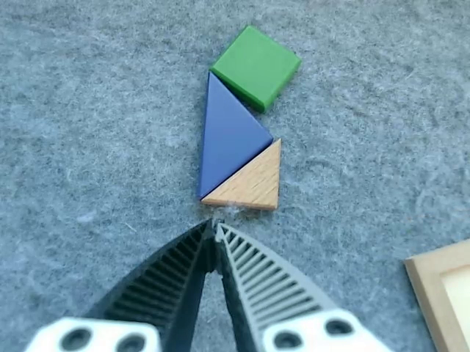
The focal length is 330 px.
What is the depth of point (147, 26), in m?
0.169
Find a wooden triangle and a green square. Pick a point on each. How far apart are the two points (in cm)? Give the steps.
Wooden triangle: pixel (252, 183), depth ~ 14.6 cm
Green square: pixel (256, 67), depth ~ 16.0 cm
Gap in the image plane ~ 5.5 cm
Depth gap = 16.0 - 14.6 = 1.4 cm
Distance = sqrt(gap in the image plane**2 + depth gap**2) = sqrt(5.5**2 + 1.4**2) = 5.7 cm
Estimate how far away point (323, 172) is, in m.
0.155
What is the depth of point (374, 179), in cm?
15.7
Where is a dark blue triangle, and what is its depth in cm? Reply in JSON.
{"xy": [228, 139], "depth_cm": 15.0}
